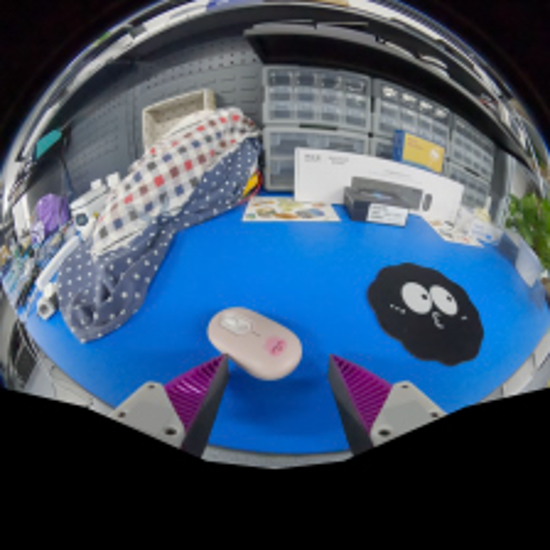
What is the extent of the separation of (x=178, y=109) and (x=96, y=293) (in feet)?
2.208

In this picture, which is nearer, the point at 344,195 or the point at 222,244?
the point at 222,244

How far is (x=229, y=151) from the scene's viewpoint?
1.464 ft

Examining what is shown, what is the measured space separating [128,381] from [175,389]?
0.140 meters

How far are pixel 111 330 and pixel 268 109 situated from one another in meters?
0.583

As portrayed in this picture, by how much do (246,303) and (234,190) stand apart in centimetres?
30.9

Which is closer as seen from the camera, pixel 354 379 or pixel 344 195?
pixel 354 379

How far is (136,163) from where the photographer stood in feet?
1.331

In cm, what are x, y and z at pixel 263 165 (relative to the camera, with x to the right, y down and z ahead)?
(-3.2, -30.4, 54.9)

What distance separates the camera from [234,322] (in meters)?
0.205

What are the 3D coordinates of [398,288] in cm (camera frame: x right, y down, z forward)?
(18.4, 2.1, 28.2)

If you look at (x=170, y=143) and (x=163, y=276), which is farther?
(x=170, y=143)

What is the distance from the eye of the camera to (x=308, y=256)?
1.137ft

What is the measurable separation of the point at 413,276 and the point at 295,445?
0.304 metres

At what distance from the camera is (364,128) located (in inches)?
17.33

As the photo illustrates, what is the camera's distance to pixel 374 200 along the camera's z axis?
43.3 centimetres

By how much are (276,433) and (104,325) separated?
245mm

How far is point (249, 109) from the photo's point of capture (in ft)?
1.815

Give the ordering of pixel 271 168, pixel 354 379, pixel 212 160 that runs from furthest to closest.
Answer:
pixel 271 168
pixel 212 160
pixel 354 379

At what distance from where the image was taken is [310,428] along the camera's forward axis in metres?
0.149

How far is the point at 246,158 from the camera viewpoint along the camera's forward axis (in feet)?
1.550

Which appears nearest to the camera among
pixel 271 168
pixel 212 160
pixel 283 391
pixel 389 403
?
pixel 389 403

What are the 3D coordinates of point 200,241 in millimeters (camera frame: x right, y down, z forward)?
(-143, -62, 389)
